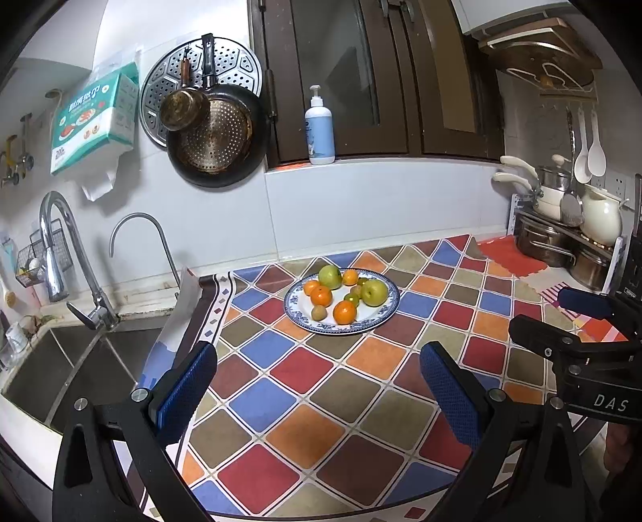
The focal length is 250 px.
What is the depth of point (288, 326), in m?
0.424
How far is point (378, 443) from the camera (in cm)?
21.9
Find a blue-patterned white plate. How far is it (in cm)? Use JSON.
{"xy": [297, 305], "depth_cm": 46.7}
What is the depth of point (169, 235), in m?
0.515
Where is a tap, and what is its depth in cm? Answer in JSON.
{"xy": [135, 214], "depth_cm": 36.2}
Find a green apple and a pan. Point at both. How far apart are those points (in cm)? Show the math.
Green apple: at (373, 290), depth: about 42.8 cm
Pan: at (219, 151), depth: about 41.7 cm
Gap in the image plane: about 39.8 cm
Depth gap = 42.8 - 41.7 = 1.1 cm
Straight-line distance = sqrt(gap in the image plane^2 + depth gap^2) = sqrt(39.8^2 + 1.1^2) = 39.8 cm
